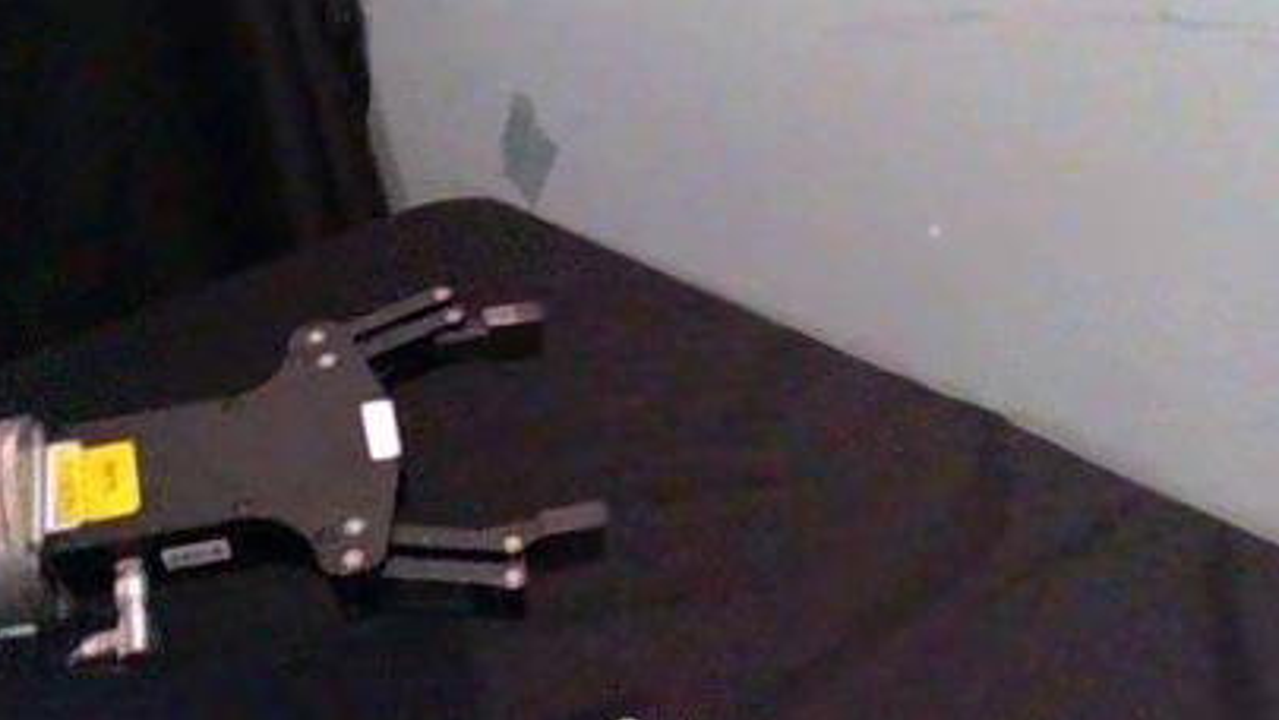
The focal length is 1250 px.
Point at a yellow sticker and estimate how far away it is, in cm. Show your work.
Position in the image: (93, 484)
Opposite edges: (50, 487), (141, 481)
Apparent size = sqrt((141 - 50)^2 + (487 - 481)^2) = 91 px
Actual size ≈ 2.4 cm
Depth = focal length * actual size / apparent size = 1250 * 2.4 / 91 = 33.0 cm
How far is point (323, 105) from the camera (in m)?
0.94
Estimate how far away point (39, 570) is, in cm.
32.3
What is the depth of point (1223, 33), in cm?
39.3
